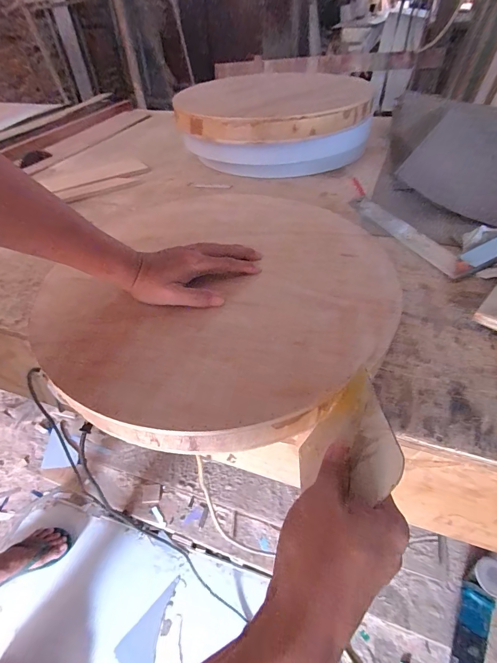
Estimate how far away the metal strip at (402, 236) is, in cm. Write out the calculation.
Opposite edges: (359, 202), (456, 269)
Real size ≈ 21.2 cm
Size in pixels = √((456 − 359)² + (269 − 202)²) = 118 px
Focal length ≈ 340 px
Depth = focal length × real size / size in pixels = 340 × 21.2 / 118 = 61.1 cm
